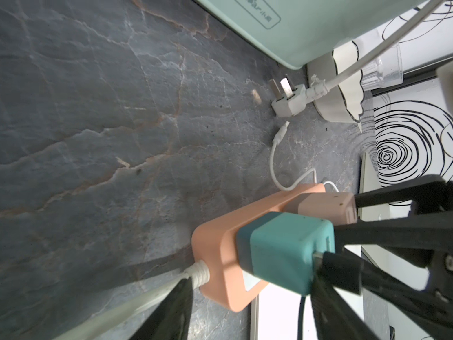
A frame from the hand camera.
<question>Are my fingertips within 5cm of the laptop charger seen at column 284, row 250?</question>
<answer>yes</answer>
